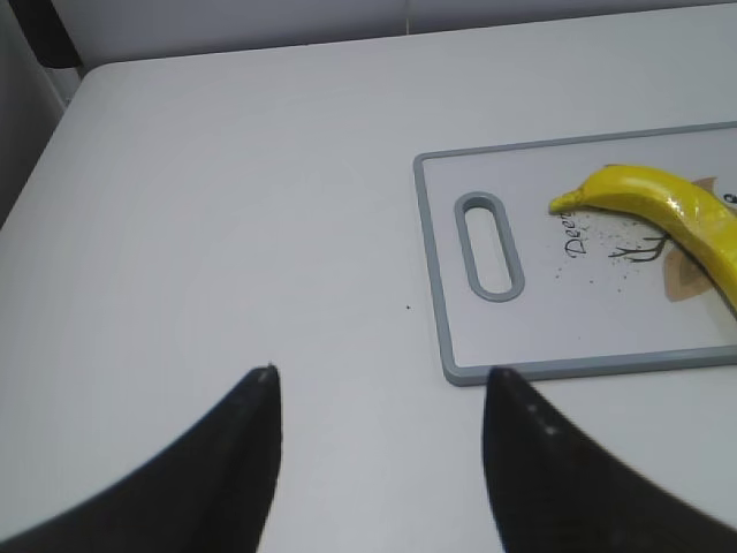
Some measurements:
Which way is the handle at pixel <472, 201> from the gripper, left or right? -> right
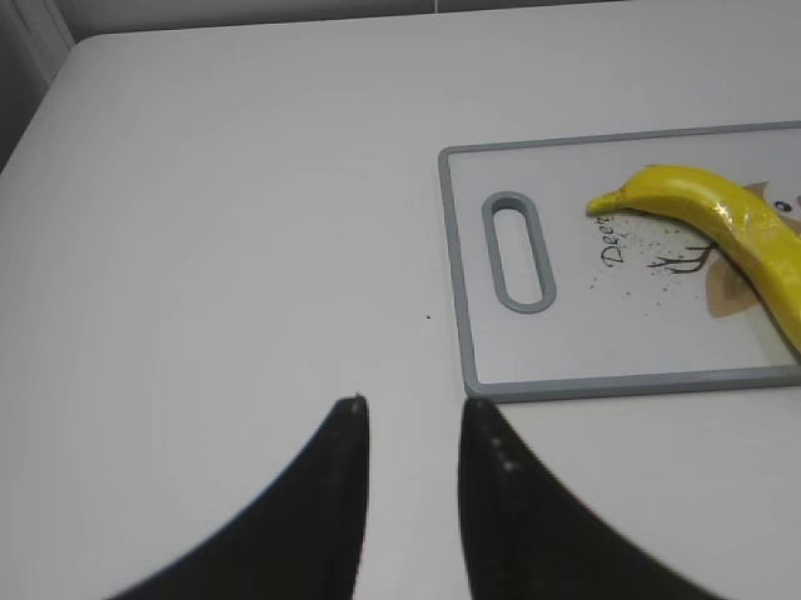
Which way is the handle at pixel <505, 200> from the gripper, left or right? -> right
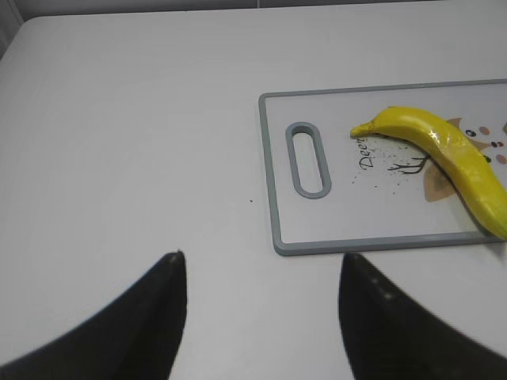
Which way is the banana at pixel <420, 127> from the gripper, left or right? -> right
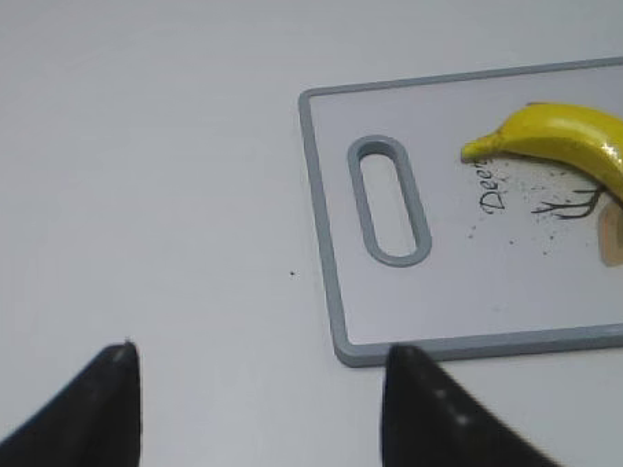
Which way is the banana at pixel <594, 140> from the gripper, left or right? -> right
